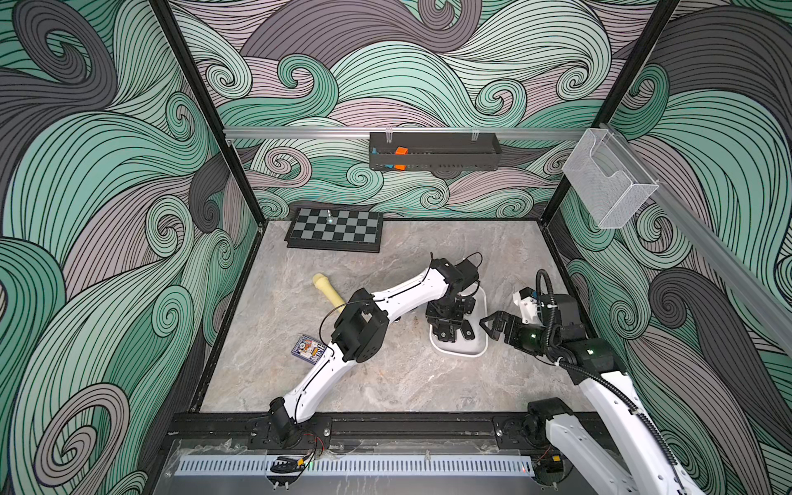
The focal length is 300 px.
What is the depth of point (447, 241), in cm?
115.6
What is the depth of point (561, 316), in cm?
56.3
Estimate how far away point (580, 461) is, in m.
0.553
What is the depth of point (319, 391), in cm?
61.9
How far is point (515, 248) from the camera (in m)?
1.147
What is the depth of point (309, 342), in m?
0.887
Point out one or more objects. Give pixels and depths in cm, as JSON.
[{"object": "black grey chessboard", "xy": [311, 228], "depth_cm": 115.5}, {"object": "white slotted cable duct", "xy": [519, 464], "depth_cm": 70.9}]
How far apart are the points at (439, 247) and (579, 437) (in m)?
0.701
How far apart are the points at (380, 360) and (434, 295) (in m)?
0.332
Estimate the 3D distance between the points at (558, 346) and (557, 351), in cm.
1.7
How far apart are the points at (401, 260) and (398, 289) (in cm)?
48.2
